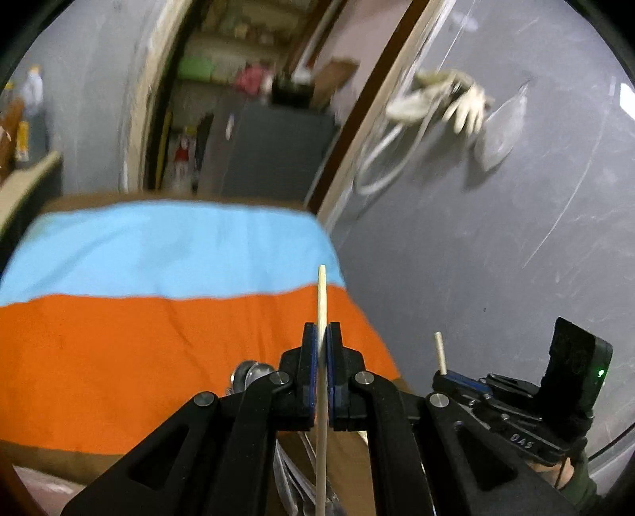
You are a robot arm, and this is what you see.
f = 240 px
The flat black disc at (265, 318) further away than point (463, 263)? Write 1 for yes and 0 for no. No flat black disc in this image.
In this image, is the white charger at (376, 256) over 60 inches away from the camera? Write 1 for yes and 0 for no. No white charger in view.
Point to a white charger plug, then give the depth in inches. No white charger plug in view.
